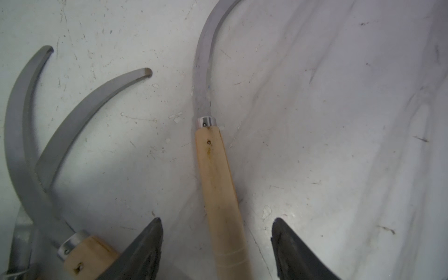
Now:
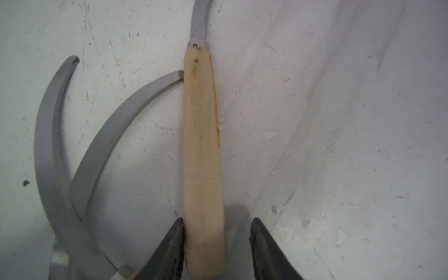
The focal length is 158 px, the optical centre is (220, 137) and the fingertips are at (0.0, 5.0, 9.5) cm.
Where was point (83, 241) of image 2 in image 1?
[46, 208]
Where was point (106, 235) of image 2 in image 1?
[69, 206]
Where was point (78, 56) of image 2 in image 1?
[52, 46]
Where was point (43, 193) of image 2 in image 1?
[11, 166]
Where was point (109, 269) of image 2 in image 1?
[68, 231]
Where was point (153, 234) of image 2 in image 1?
[112, 206]
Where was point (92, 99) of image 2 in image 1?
[63, 86]
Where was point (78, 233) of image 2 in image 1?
[43, 201]
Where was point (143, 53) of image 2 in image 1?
[114, 49]
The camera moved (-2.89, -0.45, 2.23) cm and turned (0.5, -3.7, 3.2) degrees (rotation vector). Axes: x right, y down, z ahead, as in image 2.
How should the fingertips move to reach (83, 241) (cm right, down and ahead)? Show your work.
Same point in image 1: (46, 208)
Lens distortion: small
Corrected for the turn = (46, 208) rotated by (-0.5, 3.7, -3.2) degrees = (70, 214)
Shift in y = 214 - 241 = -27 px
Pixels from centre = 214 - 137 = 77 px
Depth = (focal length * move down - pixels from centre * move ahead) / shift = (158 * (-0.45) - 77 * 2.23) / (-27) = (-71.1 - 171.71) / (-27) = -242.81 / (-27) = 9.0 cm
Right of the camera ≈ -7.9 cm
Down from the camera ≈ 5.6 cm
Offset = (right, down, depth) - fingertips = (-7.9, 5.6, 9.0) - (0.0, 5.0, 9.5) = (-7.9, 0.6, -0.5) cm
Between the fingers? no
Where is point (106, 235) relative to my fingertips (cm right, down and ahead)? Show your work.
Same point in image 1: (69, 206)
Lens distortion: small
Corrected for the turn = (69, 206) rotated by (-0.5, 3.7, -3.2) degrees = (91, 211)
Shift in y = 211 - 235 = -24 px
Pixels from centre = 211 - 137 = 74 px
Depth = (focal length * move down - pixels from centre * move ahead) / shift = (158 * (-0.45) - 74 * 2.23) / (-24) = (-71.1 - 165.02) / (-24) = -236.12 / (-24) = 9.8 cm
Right of the camera ≈ -7.2 cm
Down from the camera ≈ 5.7 cm
Offset = (right, down, depth) - fingertips = (-7.2, 5.7, 9.8) - (0.0, 5.0, 9.5) = (-7.2, 0.7, 0.3) cm
Between the fingers? no
